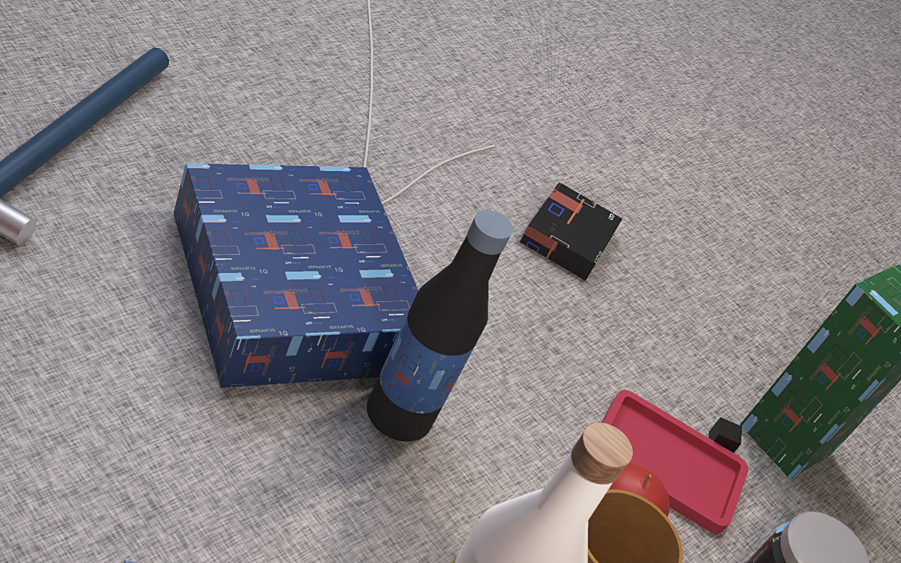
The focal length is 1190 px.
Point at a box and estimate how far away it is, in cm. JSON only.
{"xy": [292, 271], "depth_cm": 101.0}
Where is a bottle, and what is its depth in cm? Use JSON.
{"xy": [438, 335], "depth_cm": 91.5}
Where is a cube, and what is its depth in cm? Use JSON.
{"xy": [726, 434], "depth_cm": 111.0}
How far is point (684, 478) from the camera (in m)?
1.082
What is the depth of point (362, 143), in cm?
126.8
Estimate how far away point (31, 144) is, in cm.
106.5
